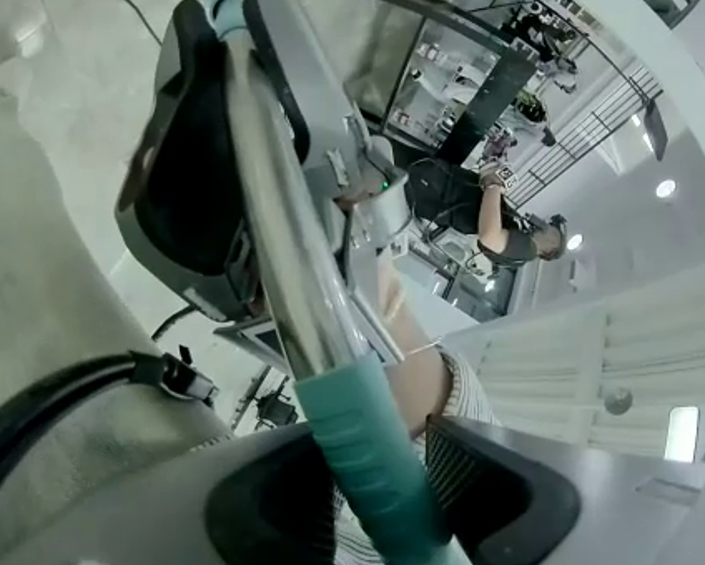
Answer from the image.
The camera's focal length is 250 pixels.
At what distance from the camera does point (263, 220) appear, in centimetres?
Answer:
Looks like 7 cm.
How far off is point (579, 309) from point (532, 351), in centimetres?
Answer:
approx 74 cm
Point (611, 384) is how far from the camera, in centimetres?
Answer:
I'd estimate 134 cm.
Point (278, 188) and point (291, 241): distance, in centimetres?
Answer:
My estimate is 2 cm.
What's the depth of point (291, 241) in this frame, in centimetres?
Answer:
I'd estimate 7 cm.
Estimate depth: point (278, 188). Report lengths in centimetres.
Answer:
Its depth is about 7 cm.
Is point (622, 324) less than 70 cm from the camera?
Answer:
no
